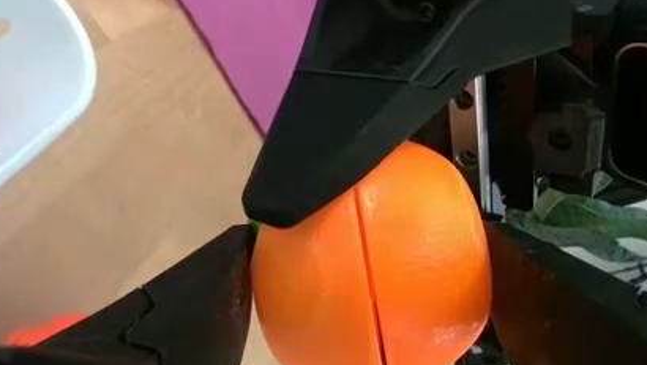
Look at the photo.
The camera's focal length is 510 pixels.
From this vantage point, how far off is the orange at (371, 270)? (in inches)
3.6 inches

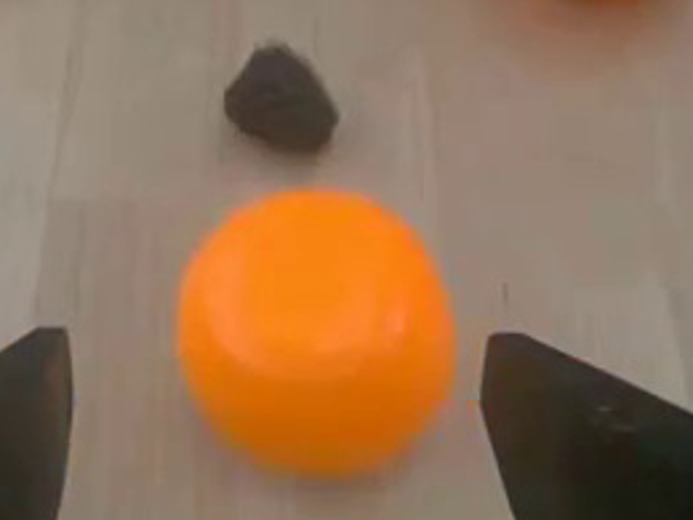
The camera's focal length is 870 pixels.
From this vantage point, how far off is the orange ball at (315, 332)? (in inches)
5.8 inches

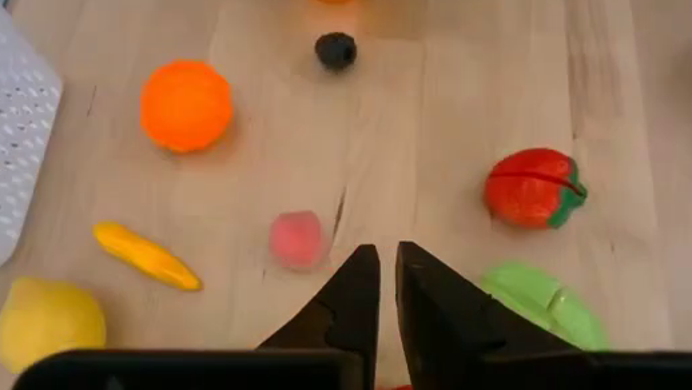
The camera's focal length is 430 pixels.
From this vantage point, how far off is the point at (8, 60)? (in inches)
8.2 inches

